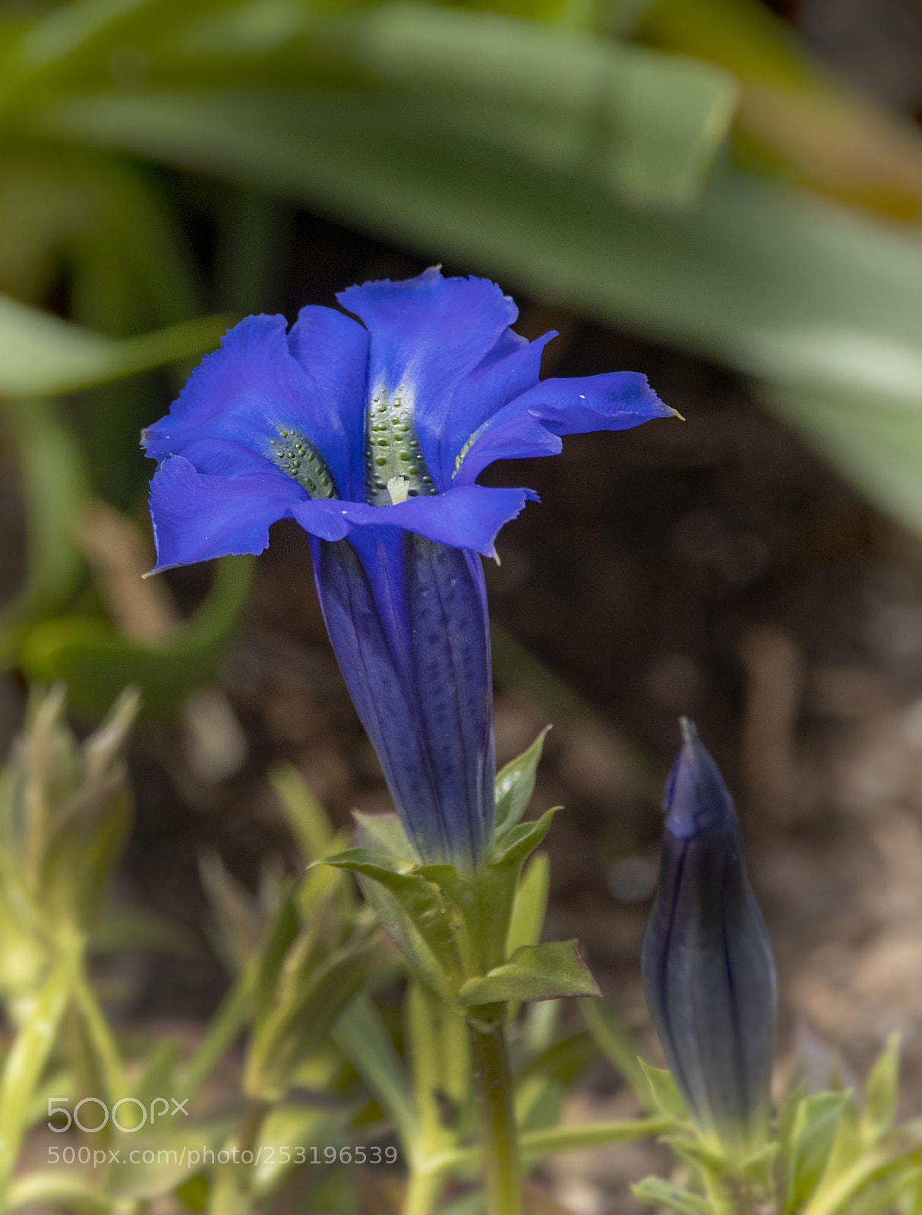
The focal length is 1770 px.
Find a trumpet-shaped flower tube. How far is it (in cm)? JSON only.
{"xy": [386, 503], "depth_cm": 16.0}
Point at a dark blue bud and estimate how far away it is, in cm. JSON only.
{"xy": [712, 959], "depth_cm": 15.5}
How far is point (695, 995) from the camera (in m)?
0.157
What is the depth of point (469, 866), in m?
0.153
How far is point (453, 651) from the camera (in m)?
0.148
